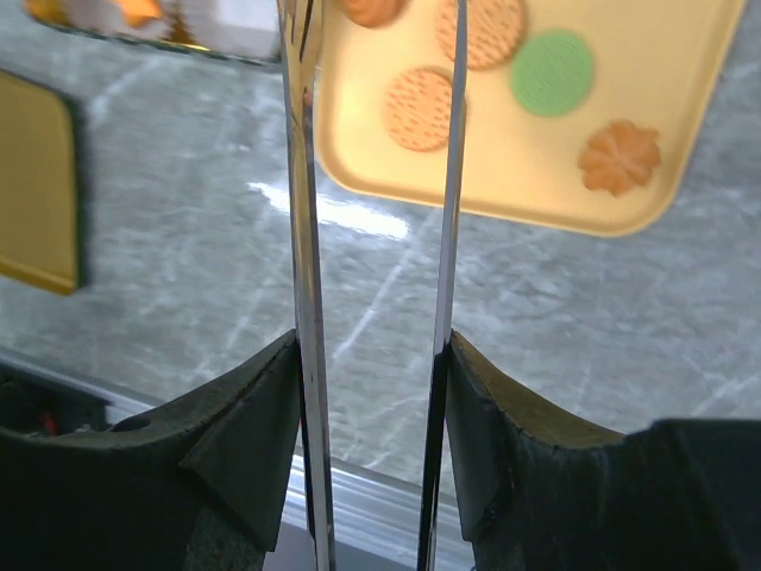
**Question:** Sliding the green lid straight sideways out of the frame, which way is the shorter trip, right or left?
(A) left
(B) right
**Answer:** B

**Question:** To centre the tray near (38, 157) by trimming the frame, which side should I trim, left or right?
(A) right
(B) left
**Answer:** A

**Question:** Taking x to grow rightward, would the offset dx = x_centre - x_object for the green lid be positive or negative?
(A) positive
(B) negative
**Answer:** B

**Question:** Trimming one side off the image so that the tray near (38, 157) is cut out, which side goes, the left or right?
(A) right
(B) left
**Answer:** B

